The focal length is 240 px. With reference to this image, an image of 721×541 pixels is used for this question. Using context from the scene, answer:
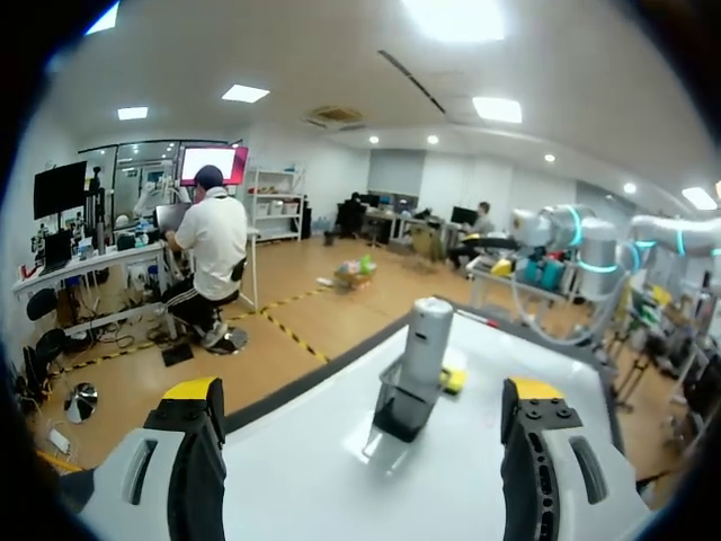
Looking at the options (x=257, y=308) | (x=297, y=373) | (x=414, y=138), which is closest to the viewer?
(x=297, y=373)

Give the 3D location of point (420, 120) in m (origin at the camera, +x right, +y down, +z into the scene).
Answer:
(0.921, -2.691, 3.320)

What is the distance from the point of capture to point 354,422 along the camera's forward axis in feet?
1.01

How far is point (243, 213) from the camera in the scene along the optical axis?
4.448 ft

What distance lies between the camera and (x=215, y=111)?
283.7 cm

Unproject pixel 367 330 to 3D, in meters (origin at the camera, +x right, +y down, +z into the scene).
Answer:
(0.013, 0.448, 2.032)

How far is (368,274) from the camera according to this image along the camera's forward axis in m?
2.83

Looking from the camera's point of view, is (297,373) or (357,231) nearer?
(297,373)

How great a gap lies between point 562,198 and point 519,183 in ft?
3.34

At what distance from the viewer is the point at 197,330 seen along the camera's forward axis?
1346 mm

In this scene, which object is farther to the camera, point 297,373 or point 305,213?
point 305,213

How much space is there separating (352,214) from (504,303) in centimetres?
401.8

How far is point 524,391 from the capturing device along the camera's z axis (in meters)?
0.07

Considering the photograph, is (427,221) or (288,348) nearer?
(288,348)

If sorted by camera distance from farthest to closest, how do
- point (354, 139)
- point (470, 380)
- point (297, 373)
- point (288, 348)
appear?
point (354, 139)
point (288, 348)
point (297, 373)
point (470, 380)

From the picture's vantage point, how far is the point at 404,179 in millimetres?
5463

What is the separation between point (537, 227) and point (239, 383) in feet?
5.21

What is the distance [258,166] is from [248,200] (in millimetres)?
737

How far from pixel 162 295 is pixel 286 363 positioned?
3.318 feet

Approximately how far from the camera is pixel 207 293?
1.20 metres

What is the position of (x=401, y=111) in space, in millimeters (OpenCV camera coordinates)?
(558, -2659, 3073)

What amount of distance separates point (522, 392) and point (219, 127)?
6.02 meters

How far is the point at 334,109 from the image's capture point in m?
3.30
